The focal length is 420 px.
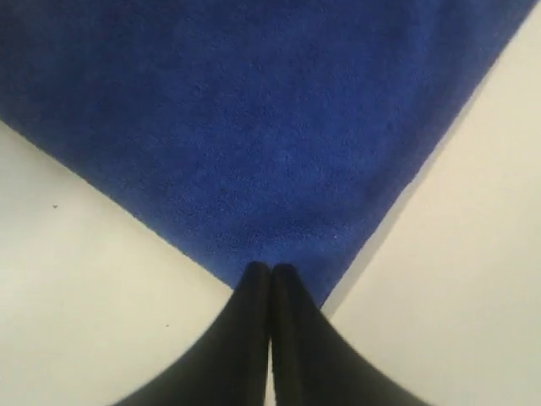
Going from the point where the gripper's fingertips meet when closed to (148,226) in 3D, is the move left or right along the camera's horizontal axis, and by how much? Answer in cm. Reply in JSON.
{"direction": "left", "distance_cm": 5.7}

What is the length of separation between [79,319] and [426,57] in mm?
199

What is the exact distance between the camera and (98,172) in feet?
0.647

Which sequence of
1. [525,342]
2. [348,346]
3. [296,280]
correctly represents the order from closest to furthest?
[348,346] → [296,280] → [525,342]

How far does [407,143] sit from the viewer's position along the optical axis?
184 millimetres

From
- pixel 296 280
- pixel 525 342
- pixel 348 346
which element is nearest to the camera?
pixel 348 346

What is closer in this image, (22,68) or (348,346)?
(348,346)

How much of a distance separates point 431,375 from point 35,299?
186 mm

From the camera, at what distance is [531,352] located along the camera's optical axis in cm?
18.0

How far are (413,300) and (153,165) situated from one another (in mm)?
133

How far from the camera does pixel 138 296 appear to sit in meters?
0.197

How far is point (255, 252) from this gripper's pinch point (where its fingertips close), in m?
0.067

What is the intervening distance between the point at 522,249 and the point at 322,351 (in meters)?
0.146

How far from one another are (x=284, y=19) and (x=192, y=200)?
0.306 ft

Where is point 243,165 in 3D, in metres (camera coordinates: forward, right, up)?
(0.191, -0.012, 0.009)

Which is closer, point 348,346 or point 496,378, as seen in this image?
point 348,346

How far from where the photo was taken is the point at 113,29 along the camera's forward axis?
0.200m

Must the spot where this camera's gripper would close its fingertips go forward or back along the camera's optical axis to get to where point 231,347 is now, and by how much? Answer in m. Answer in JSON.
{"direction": "back", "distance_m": 0.045}

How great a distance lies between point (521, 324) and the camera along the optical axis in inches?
7.10

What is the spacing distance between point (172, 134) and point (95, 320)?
95 millimetres

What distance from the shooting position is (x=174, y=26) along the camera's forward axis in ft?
0.643

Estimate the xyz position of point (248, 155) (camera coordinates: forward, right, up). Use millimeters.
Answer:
(191, -10, 13)

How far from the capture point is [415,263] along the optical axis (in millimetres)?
185

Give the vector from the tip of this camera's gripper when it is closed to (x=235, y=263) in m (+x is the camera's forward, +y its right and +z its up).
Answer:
(0.068, -0.015, -0.004)

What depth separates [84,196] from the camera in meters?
0.203

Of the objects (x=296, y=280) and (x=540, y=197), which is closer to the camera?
(x=296, y=280)

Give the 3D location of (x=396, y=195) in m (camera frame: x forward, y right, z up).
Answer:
(0.185, 0.056, -0.005)
